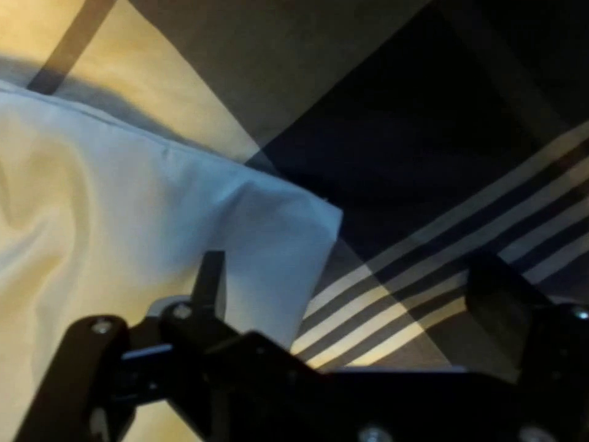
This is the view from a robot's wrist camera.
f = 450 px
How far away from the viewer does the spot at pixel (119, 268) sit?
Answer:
About 0.170 m from the camera.
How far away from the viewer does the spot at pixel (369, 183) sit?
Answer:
About 0.174 m from the camera.
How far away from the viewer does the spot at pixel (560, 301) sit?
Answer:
About 0.178 m from the camera.
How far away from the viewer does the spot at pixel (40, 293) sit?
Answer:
About 0.175 m from the camera.
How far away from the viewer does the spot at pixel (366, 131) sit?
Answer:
About 0.169 m from the camera.
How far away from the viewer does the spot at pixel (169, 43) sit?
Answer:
About 0.171 m from the camera.
